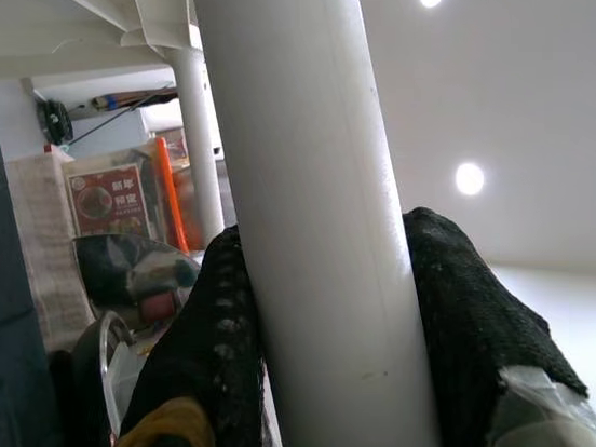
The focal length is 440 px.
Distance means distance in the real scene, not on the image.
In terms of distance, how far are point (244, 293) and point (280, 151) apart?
2.4 cm

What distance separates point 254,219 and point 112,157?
1.13 meters

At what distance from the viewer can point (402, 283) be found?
70 mm

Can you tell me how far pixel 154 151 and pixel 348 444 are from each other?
3.733 ft

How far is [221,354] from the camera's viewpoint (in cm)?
6.1

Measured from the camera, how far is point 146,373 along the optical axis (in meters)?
0.06

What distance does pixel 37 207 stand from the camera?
100.7cm

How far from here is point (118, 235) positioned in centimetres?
106.0

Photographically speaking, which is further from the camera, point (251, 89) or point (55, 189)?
point (55, 189)

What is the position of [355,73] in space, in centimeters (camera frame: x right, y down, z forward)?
(0.9, -2.4, 7.0)

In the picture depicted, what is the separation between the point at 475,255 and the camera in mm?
73

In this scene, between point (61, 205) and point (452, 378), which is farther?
point (61, 205)

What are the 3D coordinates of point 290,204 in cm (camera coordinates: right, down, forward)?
(-0.1, -0.3, 6.8)

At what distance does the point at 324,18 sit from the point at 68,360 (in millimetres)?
923

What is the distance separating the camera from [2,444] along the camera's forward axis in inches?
22.46

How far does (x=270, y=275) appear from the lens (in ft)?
0.23

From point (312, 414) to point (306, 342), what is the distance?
0.01 metres

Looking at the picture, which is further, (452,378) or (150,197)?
(150,197)

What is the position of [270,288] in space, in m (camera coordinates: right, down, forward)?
(-0.005, 0.011, 0.072)

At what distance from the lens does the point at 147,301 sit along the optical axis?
1112 mm

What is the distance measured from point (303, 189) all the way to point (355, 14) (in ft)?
0.10
